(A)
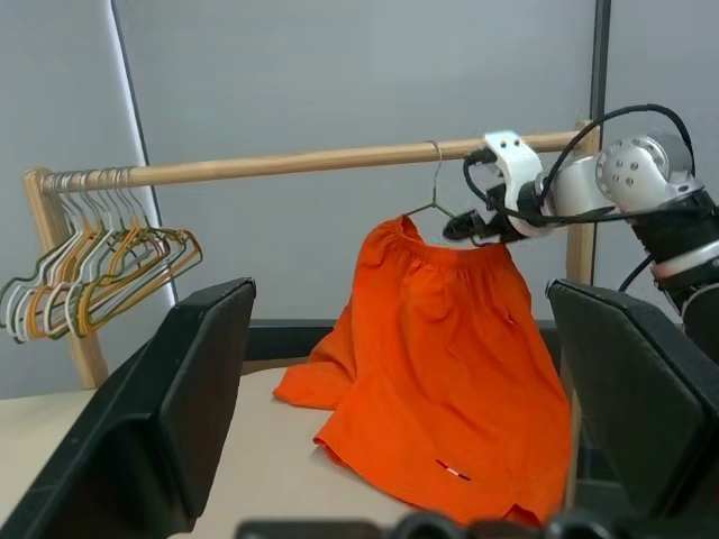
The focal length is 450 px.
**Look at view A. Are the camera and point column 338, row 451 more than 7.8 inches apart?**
yes

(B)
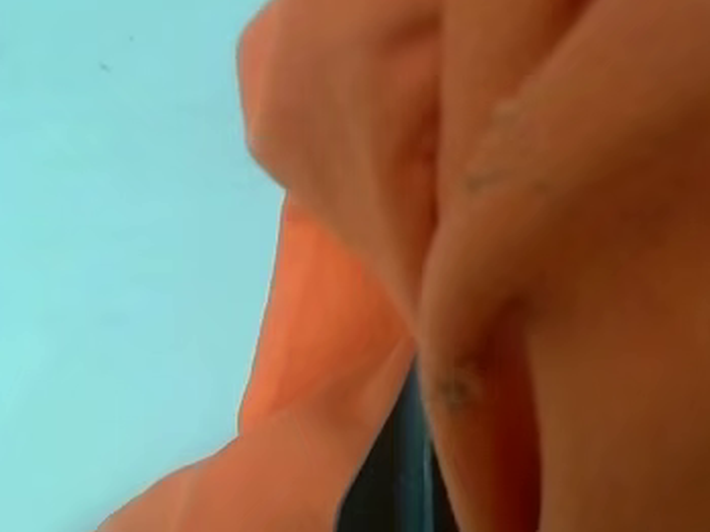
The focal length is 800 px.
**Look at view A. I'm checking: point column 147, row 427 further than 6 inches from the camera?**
no

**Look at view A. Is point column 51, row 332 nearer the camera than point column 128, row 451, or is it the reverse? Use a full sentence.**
Of point column 51, row 332 and point column 128, row 451, the shallower in depth is point column 128, row 451.

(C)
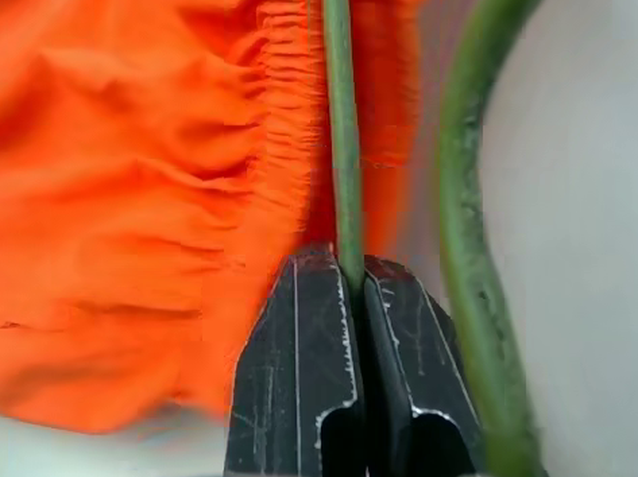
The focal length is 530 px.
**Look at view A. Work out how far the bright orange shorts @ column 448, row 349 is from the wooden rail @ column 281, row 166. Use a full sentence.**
The distance of the bright orange shorts @ column 448, row 349 from the wooden rail @ column 281, row 166 is about 13 inches.

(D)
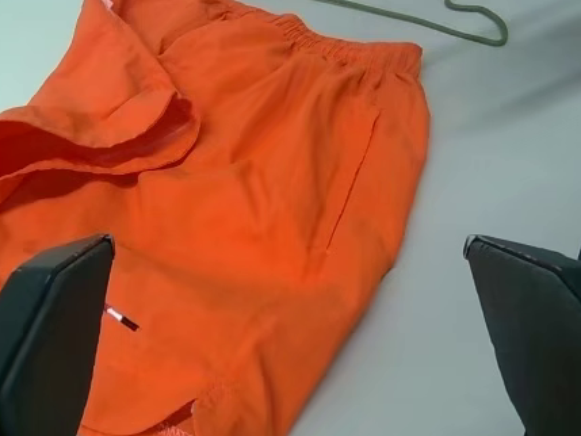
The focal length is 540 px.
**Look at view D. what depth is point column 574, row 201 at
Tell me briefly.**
The scene depth at point column 574, row 201 is 12 inches.

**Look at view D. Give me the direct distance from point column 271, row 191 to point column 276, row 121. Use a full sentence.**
Going straight from point column 271, row 191 to point column 276, row 121 covers 3 inches.

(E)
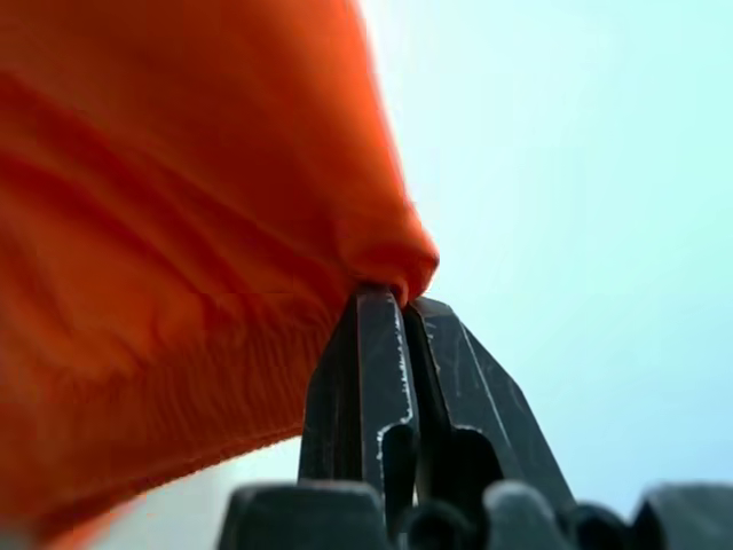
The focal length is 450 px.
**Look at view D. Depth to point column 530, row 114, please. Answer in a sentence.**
The distance between the camera and point column 530, row 114 comes out to 15 inches.

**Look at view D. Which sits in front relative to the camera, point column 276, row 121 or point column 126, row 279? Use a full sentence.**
Checking point column 276, row 121 against point column 126, row 279, the one with less depth is point column 126, row 279.

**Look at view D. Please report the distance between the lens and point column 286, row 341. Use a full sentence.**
The distance from the camera to point column 286, row 341 is 10 inches.

